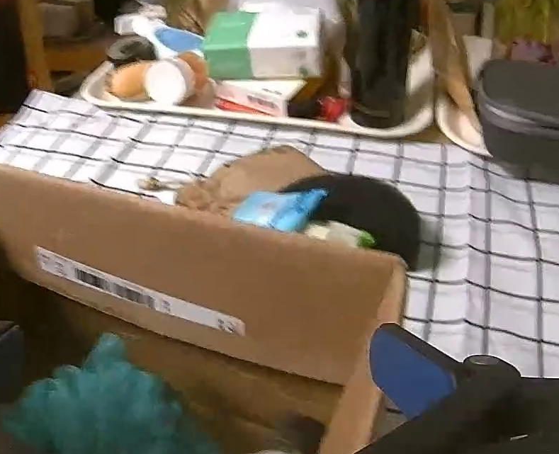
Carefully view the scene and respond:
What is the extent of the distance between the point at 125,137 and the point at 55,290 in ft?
0.999

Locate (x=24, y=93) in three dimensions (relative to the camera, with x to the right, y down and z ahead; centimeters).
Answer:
(-41.2, -21.7, 77.4)

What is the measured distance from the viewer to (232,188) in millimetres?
457

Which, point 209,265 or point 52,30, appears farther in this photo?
point 52,30

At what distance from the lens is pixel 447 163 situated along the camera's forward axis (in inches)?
19.93

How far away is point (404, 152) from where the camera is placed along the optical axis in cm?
52.5

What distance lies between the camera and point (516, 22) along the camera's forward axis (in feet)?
1.889

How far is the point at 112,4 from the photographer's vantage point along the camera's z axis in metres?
0.983

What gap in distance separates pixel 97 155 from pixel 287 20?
256 millimetres

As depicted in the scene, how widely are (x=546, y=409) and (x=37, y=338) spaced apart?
0.316 m

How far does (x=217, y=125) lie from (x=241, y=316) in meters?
0.365

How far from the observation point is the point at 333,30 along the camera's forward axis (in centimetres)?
57.3

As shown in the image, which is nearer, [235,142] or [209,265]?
[209,265]

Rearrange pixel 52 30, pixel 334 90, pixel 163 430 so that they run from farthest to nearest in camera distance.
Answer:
pixel 52 30 > pixel 334 90 > pixel 163 430

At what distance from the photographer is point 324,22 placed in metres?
0.570

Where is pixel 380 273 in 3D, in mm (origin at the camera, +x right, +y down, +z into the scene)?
(39, 18, 200)

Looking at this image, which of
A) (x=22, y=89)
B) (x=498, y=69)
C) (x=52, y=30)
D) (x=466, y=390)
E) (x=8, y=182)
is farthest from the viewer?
(x=52, y=30)

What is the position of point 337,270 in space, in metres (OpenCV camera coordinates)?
(0.023, 0.017, 0.207)

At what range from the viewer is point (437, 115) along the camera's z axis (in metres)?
0.550

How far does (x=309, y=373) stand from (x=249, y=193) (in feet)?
0.739

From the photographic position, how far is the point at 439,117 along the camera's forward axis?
0.545 m

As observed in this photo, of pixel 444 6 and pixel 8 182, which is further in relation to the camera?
pixel 444 6

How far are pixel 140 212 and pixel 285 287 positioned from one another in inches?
2.84
